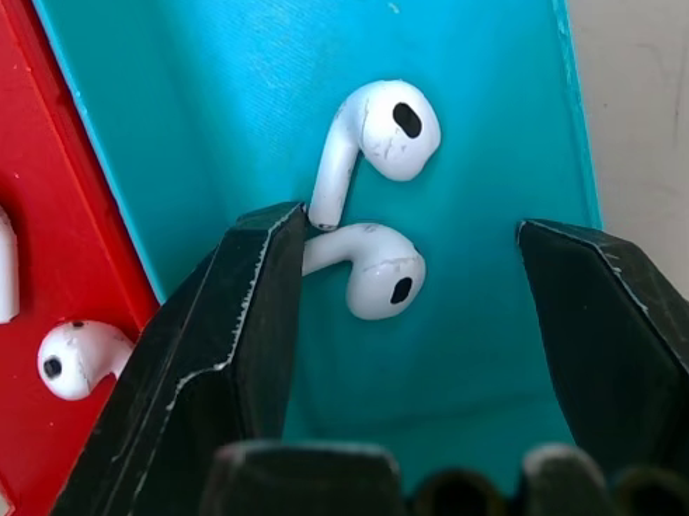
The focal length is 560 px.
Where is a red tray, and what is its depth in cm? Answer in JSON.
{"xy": [6, 129], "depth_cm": 10.2}
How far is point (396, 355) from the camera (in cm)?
10.9
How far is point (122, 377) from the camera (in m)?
0.059
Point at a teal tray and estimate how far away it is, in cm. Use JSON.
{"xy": [218, 2], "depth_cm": 9.9}
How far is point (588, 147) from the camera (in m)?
0.096
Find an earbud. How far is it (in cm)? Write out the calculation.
Pixel: (386, 121)
Opposite edges: (317, 177), (429, 105)
Apparent size = √((429 - 317)² + (177 - 105)²) = 133 px
Physical size ≈ 2.3 cm
Depth = focal length · physical size / apparent size = 560 · 2.3 / 133 = 9.7 cm
